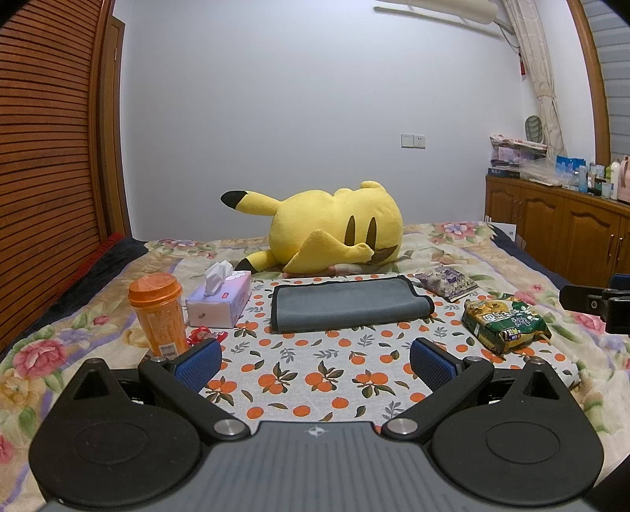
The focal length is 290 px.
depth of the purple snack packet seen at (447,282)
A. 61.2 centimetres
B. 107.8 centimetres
A
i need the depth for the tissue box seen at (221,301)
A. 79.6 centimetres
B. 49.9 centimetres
B
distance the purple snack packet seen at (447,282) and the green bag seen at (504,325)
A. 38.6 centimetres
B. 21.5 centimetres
B
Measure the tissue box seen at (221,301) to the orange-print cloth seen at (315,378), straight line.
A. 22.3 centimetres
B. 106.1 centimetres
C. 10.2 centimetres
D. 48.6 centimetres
A
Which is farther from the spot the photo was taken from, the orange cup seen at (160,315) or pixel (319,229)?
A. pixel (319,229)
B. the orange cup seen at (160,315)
A
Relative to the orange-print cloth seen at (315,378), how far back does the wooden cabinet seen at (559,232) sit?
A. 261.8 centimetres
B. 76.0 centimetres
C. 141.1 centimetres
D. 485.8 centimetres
B
